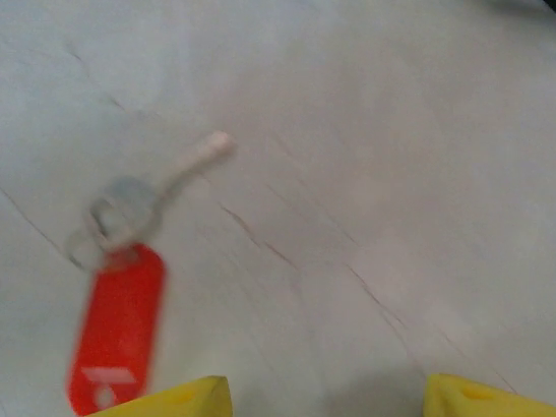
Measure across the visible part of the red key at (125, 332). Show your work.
True span ≈ 2.1 cm
Edges: (83, 324), (154, 338)
Span in pixels = √((154 − 83)² + (338 − 324)²) = 72 px
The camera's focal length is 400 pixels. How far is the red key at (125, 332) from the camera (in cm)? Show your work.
Depth = focal length × true span ÷ span in pixels = 400 × 2.1 ÷ 72 = 11.7 cm
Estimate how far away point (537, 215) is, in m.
0.109
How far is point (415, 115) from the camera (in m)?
0.126
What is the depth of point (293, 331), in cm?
10.5
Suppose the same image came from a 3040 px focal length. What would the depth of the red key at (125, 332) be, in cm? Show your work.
Depth = focal length × true span ÷ span in pixels = 3040 × 2.1 ÷ 72 = 88.7 cm
